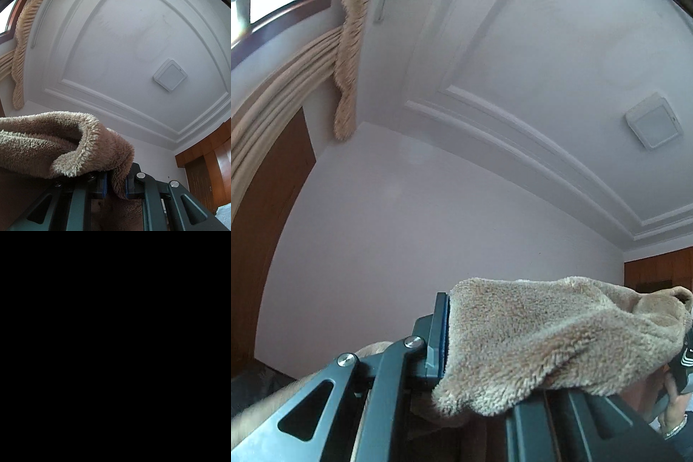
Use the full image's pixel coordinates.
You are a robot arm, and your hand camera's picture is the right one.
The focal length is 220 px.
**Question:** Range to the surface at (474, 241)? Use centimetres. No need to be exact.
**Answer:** Around 214 cm.

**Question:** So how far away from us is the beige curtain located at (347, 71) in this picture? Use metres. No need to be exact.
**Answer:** I'd say 0.97 m.

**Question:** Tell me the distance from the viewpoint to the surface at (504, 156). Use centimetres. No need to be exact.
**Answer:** Roughly 220 cm from the viewpoint.

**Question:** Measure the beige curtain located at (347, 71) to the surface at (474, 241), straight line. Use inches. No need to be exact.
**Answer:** Just about 73 in.

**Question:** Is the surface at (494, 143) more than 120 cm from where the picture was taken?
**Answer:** yes

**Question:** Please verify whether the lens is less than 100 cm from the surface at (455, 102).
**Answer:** no

